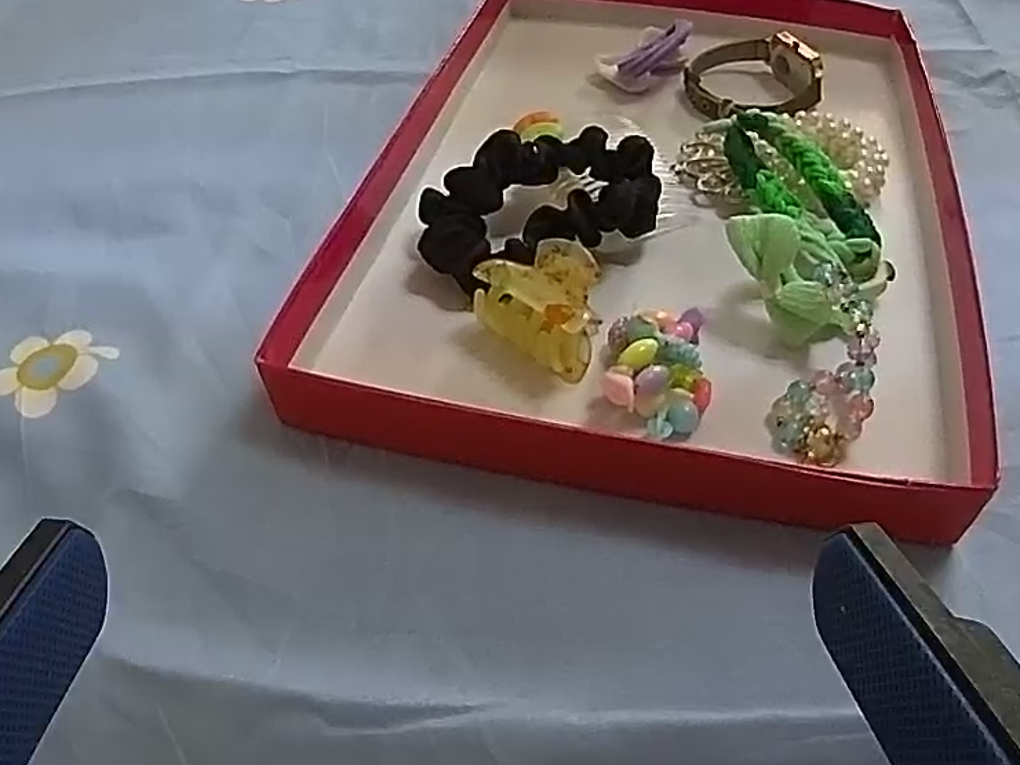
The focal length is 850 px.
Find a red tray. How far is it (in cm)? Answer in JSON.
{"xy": [372, 353], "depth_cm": 27.6}
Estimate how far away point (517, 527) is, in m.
0.22
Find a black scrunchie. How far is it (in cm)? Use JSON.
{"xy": [510, 160], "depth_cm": 30.0}
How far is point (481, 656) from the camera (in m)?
0.20
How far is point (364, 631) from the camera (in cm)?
20.4
